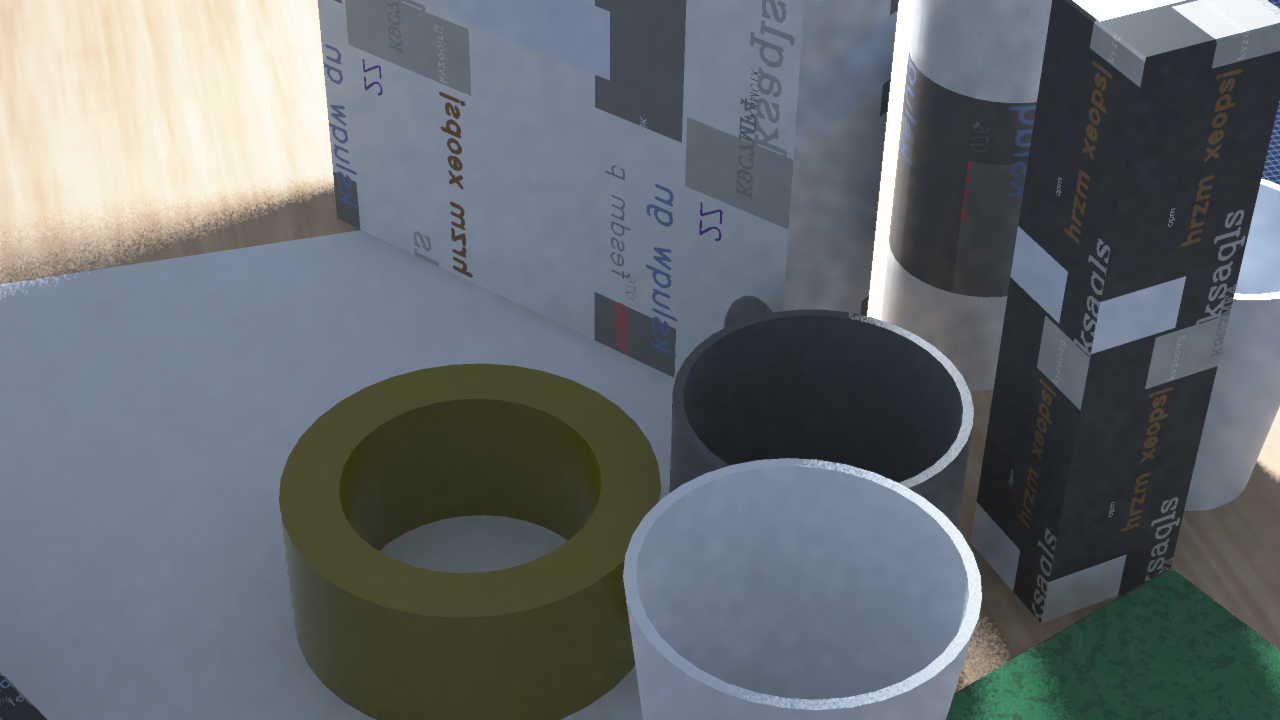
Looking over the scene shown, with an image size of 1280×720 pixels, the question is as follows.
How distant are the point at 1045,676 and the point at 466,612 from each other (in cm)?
16.2

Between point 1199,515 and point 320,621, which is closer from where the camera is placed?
point 320,621

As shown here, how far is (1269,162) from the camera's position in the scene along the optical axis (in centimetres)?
239.5

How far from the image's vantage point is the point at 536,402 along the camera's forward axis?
25.50 inches

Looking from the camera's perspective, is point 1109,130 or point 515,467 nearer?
point 1109,130

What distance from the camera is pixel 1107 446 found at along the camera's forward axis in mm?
608

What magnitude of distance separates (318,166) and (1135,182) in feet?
1.26

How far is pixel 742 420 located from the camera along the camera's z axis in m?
0.66

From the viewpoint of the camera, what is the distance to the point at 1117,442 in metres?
0.61

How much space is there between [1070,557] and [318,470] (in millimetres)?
223

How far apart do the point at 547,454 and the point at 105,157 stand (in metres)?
0.28

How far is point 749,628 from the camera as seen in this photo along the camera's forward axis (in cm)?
55.2

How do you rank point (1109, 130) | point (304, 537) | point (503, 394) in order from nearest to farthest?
point (1109, 130)
point (304, 537)
point (503, 394)

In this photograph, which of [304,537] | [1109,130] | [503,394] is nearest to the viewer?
[1109,130]

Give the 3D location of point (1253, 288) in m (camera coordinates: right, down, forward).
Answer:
(0.197, -0.023, 0.685)

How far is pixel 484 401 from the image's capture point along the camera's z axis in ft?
2.13

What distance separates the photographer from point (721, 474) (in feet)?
1.72

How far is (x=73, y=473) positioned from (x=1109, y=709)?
13.21 inches

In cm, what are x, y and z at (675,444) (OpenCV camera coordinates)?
(1.0, 2.4, 60.4)

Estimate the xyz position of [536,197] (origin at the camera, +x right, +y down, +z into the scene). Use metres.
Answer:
(-0.035, -0.056, 0.730)

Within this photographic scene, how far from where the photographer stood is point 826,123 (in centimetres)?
65.7

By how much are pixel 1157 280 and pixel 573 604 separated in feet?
0.59

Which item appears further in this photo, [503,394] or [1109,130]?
[503,394]
